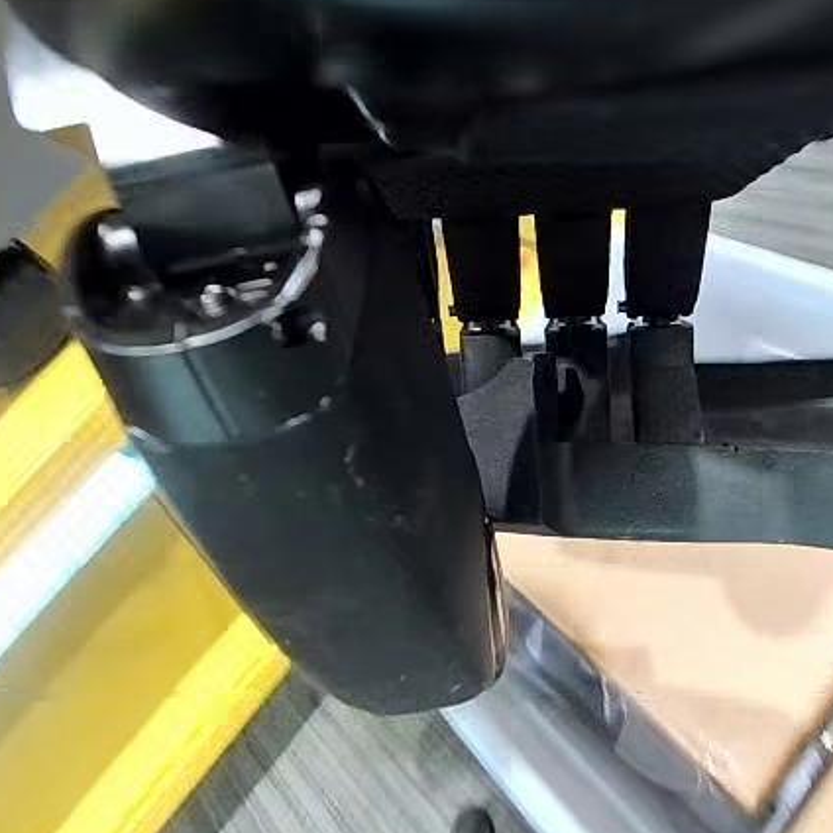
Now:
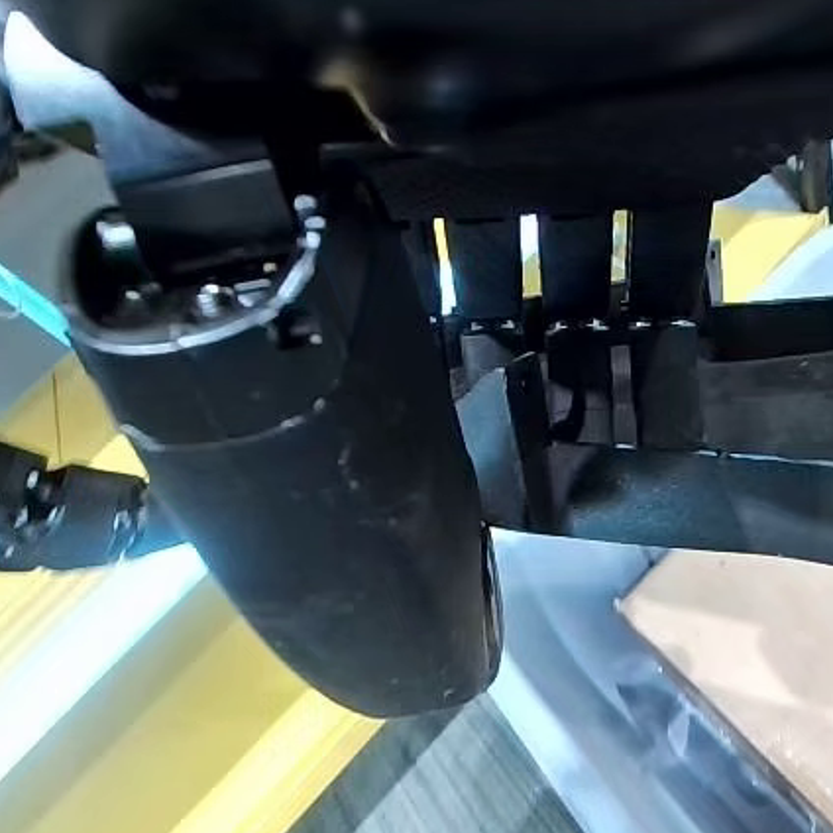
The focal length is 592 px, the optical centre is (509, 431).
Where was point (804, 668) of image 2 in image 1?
[604, 578]
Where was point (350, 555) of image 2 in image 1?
on the gripper
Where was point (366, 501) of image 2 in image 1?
on the gripper
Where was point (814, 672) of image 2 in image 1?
[610, 580]
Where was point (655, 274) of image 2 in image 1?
on the gripper
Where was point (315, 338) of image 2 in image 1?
on the gripper
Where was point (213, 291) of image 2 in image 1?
on the gripper
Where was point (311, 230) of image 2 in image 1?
on the gripper
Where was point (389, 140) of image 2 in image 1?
on the gripper
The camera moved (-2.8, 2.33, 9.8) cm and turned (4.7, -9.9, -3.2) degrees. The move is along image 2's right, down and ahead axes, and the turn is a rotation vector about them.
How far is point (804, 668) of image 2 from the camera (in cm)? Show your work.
Match in image 1: (604, 578)
Lens distortion: small
Corrected for the turn = (604, 578) rotated by (-4.7, 9.9, 3.2) degrees = (706, 647)
Parallax in x = 706 − 804 = -98 px
Pixels from centre = 706 − 509 = 197 px
Depth = (focal length × move right − pixels from centre × move ahead) ÷ parallax = (592 × (-2.8) − 197 × 9.8) ÷ (-98) = (-1657.6 − 1930.6) ÷ (-98) = -3588.2 ÷ (-98) = 36.6 cm
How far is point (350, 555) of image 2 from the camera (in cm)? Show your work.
Match in image 1: it moves with the camera, so can't triangulate
Estimated depth ≈ 6.6 cm
